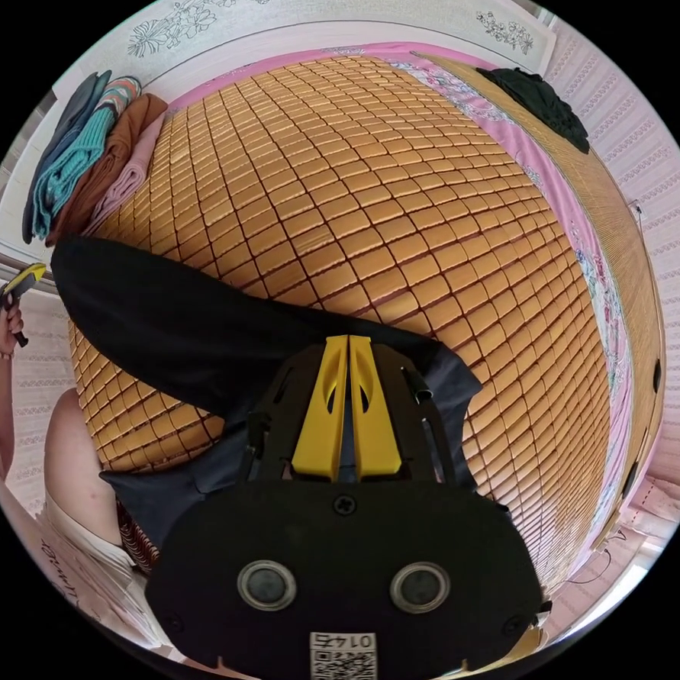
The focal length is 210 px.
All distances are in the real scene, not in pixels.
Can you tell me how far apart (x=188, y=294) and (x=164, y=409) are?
11.9 cm

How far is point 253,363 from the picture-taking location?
170mm

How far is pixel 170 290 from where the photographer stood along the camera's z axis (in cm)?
16.9

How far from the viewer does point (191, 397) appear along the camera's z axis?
16.8cm

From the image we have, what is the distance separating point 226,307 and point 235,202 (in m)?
0.120

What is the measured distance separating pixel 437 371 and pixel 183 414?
236mm

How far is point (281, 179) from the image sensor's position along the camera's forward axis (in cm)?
18.7

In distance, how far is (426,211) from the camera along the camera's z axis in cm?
18.3

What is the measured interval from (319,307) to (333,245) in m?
0.059

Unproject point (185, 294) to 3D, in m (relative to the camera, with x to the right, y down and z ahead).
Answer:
(-0.146, -0.043, 0.170)

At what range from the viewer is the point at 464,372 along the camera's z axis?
0.540 ft

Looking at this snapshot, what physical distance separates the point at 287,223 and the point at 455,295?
0.565 ft

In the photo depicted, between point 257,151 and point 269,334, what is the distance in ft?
0.769

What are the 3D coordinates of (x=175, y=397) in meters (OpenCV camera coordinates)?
(-0.158, 0.055, 0.167)

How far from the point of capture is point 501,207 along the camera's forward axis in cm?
18.4

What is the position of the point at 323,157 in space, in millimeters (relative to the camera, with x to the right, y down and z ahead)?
(-21, -206, 190)

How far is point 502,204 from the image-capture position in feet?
0.606

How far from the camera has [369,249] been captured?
18.1 centimetres
